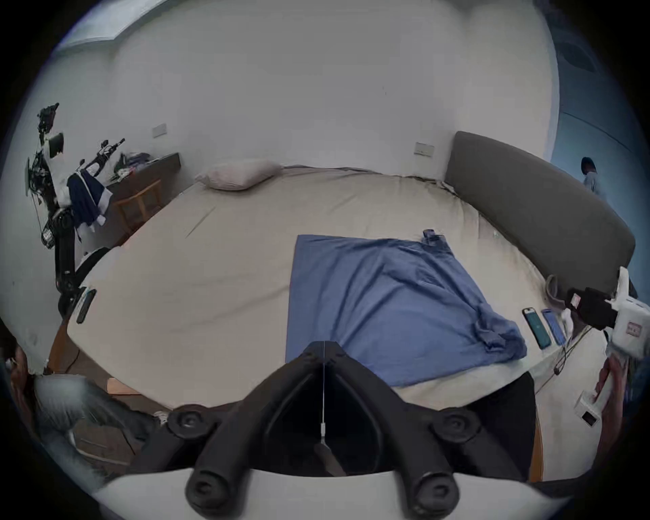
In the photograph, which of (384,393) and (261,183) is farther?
(261,183)

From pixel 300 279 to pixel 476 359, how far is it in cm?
46.5

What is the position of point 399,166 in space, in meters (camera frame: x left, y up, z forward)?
(-0.588, 0.752, 1.345)

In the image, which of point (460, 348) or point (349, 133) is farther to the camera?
point (349, 133)

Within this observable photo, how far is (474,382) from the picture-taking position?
26.4cm

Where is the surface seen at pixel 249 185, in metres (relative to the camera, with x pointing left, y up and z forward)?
(0.404, 0.401, 0.922)

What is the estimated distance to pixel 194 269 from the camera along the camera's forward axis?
48.1 centimetres

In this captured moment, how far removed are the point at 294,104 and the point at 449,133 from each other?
121.9cm

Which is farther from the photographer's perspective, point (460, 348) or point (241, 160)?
point (241, 160)

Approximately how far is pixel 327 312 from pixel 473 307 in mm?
399

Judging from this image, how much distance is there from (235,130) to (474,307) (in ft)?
5.53

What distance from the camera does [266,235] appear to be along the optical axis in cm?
62.3

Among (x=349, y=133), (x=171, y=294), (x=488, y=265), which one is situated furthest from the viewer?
(x=349, y=133)

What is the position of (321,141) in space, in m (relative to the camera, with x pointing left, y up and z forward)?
(0.029, 0.869, 1.224)

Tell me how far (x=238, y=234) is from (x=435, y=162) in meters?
1.57

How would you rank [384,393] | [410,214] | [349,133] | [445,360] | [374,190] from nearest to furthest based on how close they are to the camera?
[384,393] → [445,360] → [410,214] → [374,190] → [349,133]

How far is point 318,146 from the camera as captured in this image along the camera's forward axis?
125.0cm

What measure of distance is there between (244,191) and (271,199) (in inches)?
9.00

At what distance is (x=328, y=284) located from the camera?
1.541ft

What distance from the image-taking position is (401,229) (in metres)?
0.70

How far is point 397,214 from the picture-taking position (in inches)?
31.37

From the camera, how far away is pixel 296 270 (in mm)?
501

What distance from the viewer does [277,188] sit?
3.211ft
